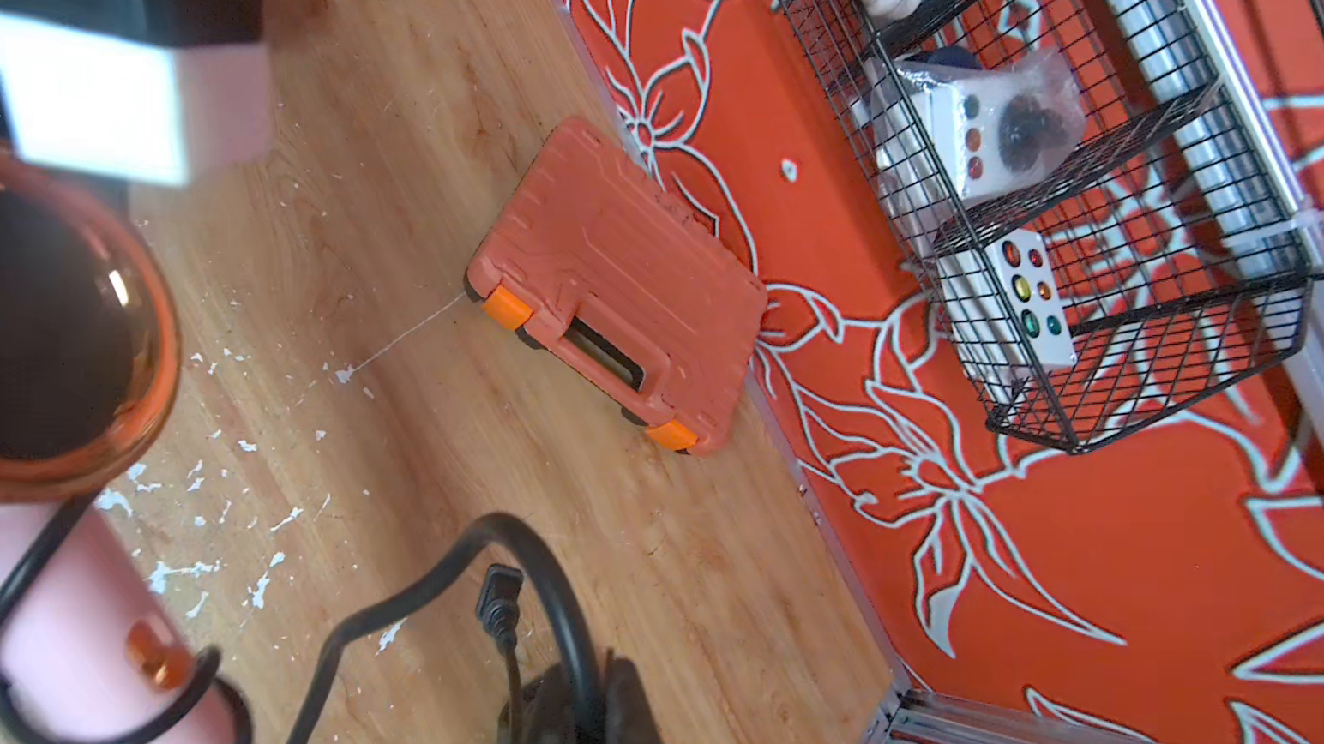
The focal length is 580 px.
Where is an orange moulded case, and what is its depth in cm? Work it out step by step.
Pixel: (600, 268)
Edge pixels: (511, 198), (746, 377)
Size in pixels = √((746 - 511)² + (377 - 198)²) = 295 px
Real size ≈ 26.5 cm
Depth = focal length · real size / size in pixels = 580 · 26.5 / 295 = 52.1 cm
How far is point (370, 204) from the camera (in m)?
0.47
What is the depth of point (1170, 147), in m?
0.35
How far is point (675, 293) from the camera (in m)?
0.53
